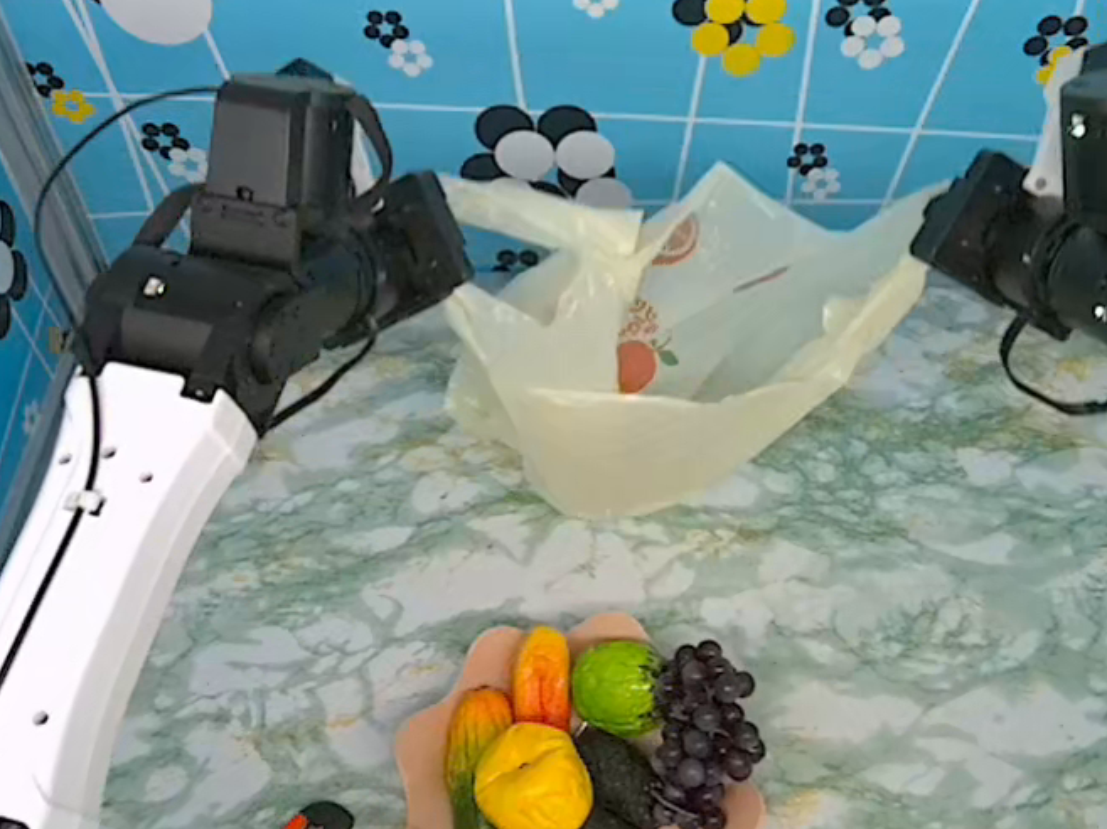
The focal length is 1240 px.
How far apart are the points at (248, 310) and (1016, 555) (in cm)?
74.5
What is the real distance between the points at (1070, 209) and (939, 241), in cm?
8.6
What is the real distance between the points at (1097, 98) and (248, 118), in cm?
36.1
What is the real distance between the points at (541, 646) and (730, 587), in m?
0.200
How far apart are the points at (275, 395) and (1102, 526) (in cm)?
77.8
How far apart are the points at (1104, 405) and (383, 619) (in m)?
0.610
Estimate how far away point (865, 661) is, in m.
0.968
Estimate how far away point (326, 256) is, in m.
0.591
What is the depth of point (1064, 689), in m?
0.953
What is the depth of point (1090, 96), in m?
0.526
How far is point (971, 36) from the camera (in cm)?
106.4
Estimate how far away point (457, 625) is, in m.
1.009
